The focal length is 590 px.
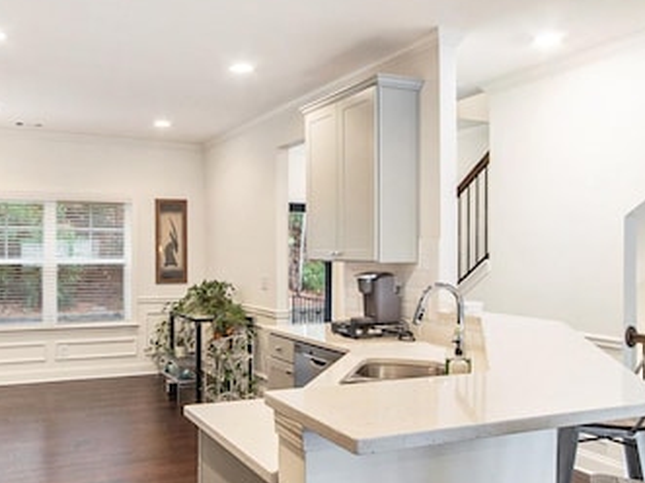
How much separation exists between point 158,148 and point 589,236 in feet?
14.9

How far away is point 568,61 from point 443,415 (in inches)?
139

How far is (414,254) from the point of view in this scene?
12.7 ft

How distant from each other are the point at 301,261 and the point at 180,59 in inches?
150

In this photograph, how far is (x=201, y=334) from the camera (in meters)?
5.46

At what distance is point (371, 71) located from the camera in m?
4.27

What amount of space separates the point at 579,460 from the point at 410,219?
1.89 metres

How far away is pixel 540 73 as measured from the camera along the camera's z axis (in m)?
4.31

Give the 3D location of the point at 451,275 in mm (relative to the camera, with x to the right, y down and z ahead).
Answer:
(755, 213, 3762)

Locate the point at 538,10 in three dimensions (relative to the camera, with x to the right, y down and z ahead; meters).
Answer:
(1.11, -1.22, 3.39)

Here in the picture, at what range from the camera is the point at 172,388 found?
18.1 feet

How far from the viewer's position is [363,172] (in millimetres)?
3866

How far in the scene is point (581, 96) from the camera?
4.10 m

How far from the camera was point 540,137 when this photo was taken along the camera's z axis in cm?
431

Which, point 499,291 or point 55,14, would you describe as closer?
point 55,14

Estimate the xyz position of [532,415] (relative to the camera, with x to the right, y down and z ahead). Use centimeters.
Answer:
(41, 35, 126)

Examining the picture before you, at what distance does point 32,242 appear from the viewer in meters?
5.94

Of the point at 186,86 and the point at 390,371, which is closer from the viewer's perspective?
the point at 390,371

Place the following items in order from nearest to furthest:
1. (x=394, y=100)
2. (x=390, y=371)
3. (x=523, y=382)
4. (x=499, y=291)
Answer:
(x=523, y=382) → (x=390, y=371) → (x=394, y=100) → (x=499, y=291)

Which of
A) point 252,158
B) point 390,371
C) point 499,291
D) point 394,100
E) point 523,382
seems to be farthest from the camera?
point 252,158

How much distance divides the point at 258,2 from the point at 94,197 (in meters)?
3.90

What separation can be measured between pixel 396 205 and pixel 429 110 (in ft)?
1.99
